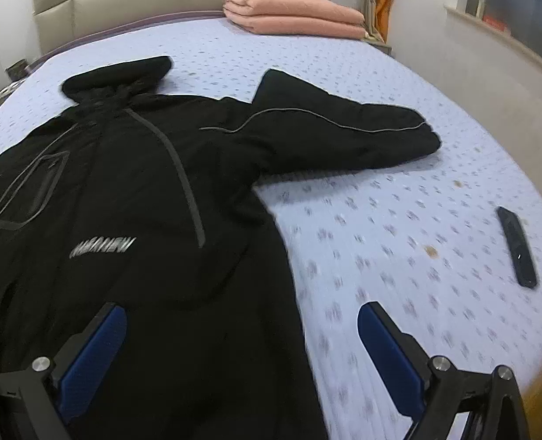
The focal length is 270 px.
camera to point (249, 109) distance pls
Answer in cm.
roughly 43.1 cm
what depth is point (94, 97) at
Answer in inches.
roughly 18.8 in
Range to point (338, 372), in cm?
roughly 22.4 cm
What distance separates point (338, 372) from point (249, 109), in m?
roughly 0.405 m
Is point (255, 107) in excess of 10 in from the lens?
yes
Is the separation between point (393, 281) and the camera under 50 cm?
yes
